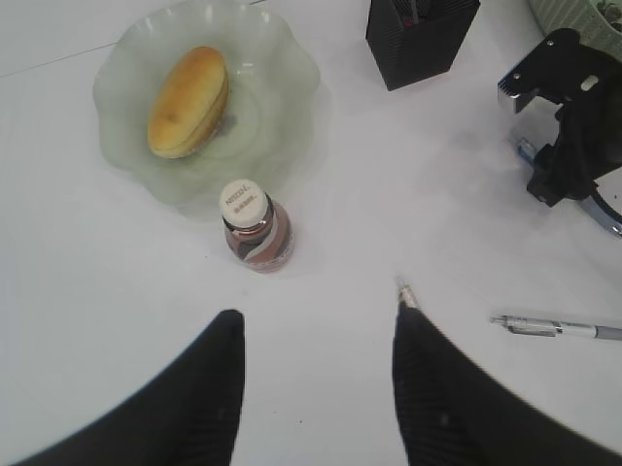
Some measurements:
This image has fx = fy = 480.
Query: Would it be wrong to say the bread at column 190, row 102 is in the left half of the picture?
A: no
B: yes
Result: A
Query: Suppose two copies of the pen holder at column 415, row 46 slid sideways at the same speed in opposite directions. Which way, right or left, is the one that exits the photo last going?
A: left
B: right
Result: A
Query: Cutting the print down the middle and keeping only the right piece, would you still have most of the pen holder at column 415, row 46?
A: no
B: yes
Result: B
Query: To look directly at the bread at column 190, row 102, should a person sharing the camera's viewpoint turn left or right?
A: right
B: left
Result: B
